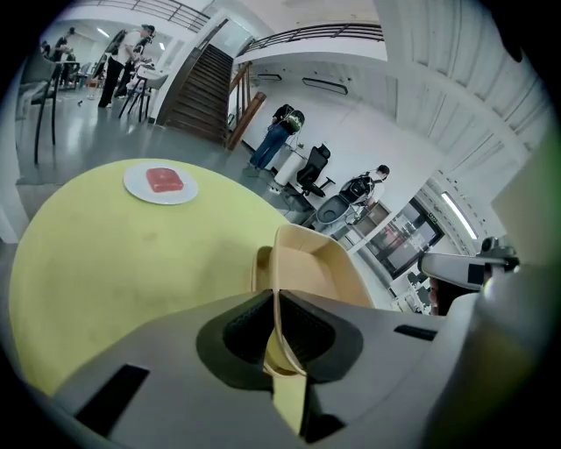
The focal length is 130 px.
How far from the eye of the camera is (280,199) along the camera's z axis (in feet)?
6.584

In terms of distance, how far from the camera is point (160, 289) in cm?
11.1

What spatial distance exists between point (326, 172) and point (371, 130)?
1224 millimetres

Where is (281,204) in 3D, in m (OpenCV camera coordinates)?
(0.063, -0.279, 1.866)

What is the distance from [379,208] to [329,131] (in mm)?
1867

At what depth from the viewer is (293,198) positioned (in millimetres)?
2471

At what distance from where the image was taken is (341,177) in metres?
2.257

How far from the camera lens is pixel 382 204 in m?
1.796

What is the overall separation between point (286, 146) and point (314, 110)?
46.75 inches

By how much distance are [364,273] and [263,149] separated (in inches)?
142.61

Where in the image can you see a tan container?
[320, 262]

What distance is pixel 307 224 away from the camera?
248.9cm

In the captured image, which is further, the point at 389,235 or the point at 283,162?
the point at 389,235

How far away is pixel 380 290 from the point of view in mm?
2708

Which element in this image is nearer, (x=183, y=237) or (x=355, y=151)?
(x=183, y=237)

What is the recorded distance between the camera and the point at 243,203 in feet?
1.182

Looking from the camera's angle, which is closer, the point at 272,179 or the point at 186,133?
the point at 186,133

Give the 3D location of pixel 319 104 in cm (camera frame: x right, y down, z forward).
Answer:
(99.0, -281.4, 238.8)
